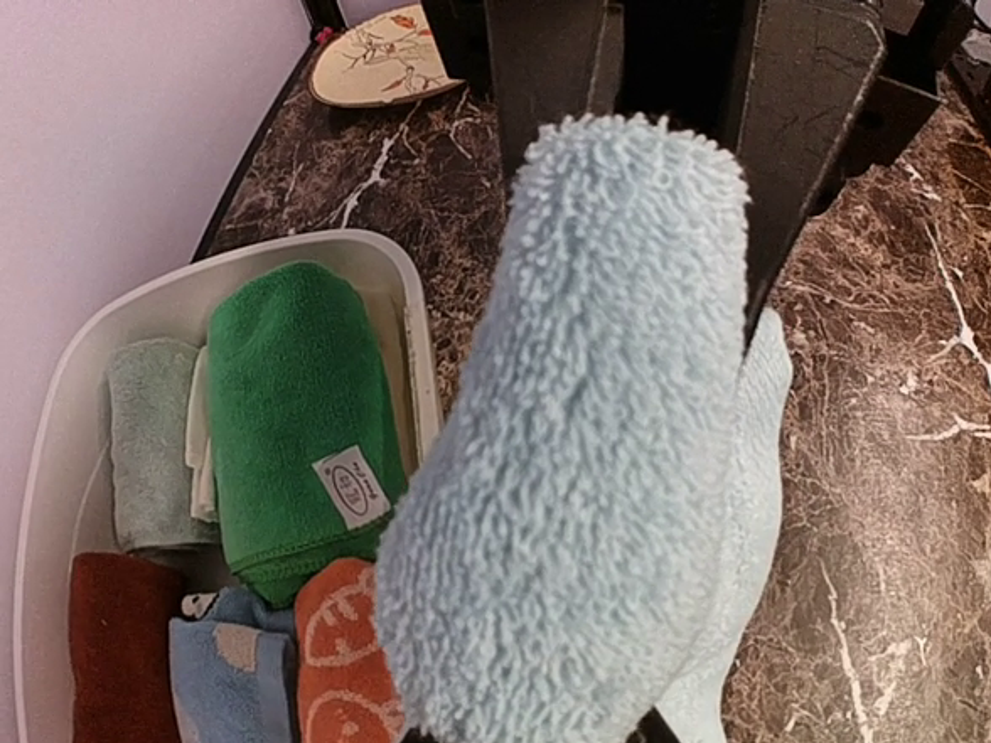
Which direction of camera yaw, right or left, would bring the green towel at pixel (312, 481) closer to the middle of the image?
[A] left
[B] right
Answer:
[A]
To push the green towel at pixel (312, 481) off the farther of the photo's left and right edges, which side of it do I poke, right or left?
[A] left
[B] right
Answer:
[A]
